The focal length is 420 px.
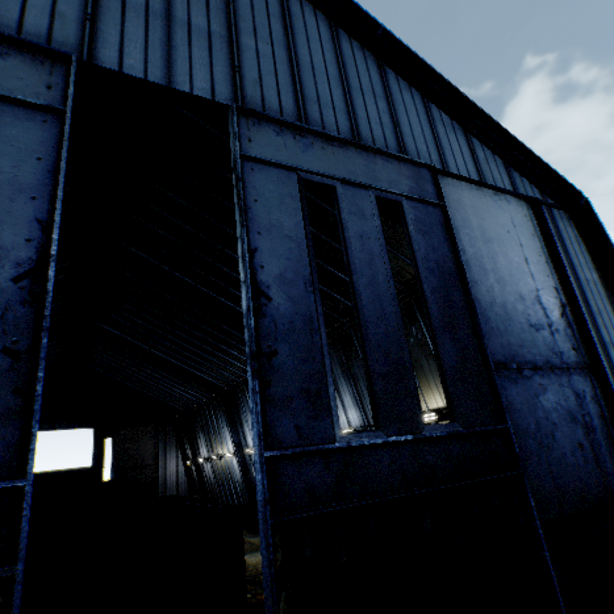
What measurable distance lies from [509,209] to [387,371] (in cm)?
643

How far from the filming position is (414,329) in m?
18.0

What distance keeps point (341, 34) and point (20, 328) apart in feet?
30.3

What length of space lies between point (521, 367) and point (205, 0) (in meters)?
9.30

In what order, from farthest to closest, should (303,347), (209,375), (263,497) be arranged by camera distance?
(209,375)
(303,347)
(263,497)

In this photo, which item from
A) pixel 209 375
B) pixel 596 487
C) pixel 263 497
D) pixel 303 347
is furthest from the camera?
pixel 209 375

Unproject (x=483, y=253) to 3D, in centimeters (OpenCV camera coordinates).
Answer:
(382, -118, 919)

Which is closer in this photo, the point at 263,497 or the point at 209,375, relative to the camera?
the point at 263,497

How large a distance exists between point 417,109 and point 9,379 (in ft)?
32.3

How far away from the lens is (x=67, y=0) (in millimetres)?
6144

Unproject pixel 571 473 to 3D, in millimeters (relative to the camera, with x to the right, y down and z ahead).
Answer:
(4855, 3050, 8006)

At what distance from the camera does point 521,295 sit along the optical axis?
9325mm

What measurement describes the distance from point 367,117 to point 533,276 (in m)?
5.24

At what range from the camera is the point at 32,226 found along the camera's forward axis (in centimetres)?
466

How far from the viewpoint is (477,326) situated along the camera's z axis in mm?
7922

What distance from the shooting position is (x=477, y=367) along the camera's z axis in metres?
7.55

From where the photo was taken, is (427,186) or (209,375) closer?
(427,186)

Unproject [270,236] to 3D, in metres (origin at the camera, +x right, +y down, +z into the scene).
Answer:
(-0.55, -1.08, 6.28)

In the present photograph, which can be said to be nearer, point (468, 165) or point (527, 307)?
point (527, 307)

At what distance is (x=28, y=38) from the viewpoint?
18.4ft

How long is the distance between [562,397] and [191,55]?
9.55 m

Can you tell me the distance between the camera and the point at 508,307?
8922 mm

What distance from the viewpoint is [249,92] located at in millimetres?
7389
